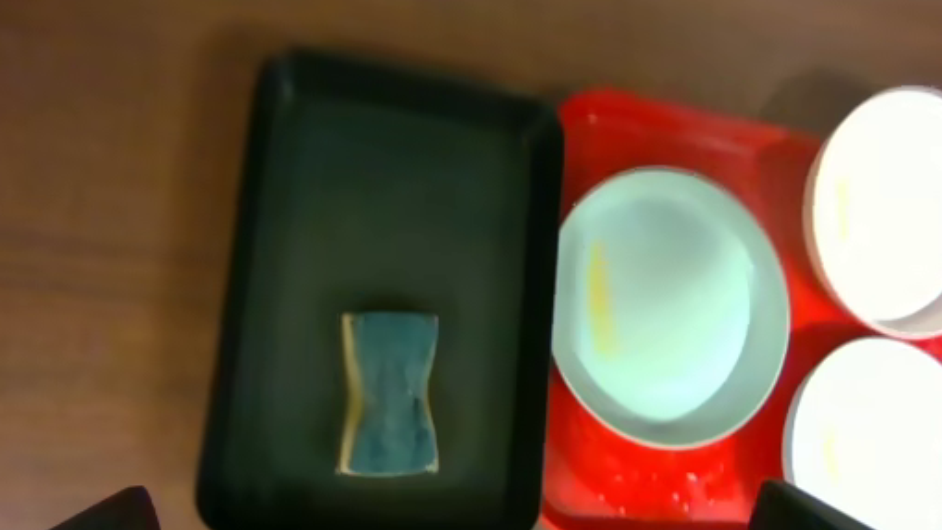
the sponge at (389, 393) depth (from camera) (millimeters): 338
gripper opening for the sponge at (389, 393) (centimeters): 4.6
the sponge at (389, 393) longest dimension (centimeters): 9.1
